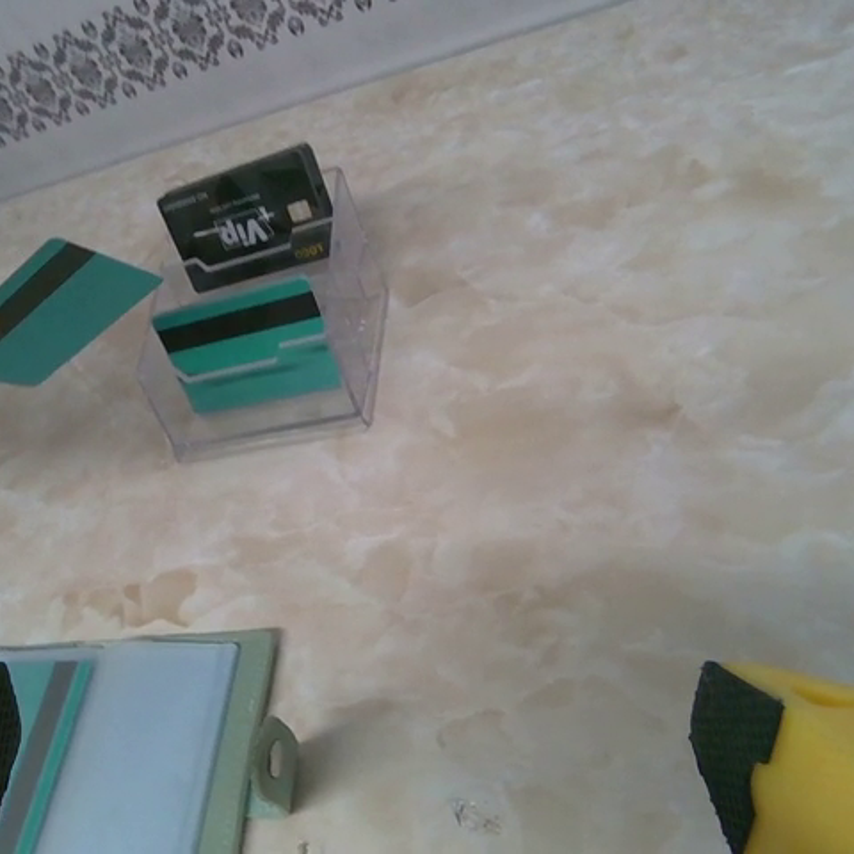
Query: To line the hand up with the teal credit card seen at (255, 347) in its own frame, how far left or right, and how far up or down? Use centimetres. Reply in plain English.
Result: Aligning the claw with the teal credit card seen at (255, 347) in the tool frame takes 4.5 cm left and 3.2 cm down.
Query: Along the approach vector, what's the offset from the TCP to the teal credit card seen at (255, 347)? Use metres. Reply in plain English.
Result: The along-axis distance from the fingertips to the teal credit card seen at (255, 347) works out to 0.241 m.
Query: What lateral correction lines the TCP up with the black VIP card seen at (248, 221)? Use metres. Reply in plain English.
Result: Relative to the jaws, the side-to-side position of the black VIP card seen at (248, 221) is 0.052 m left.
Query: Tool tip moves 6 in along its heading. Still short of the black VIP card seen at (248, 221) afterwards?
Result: yes
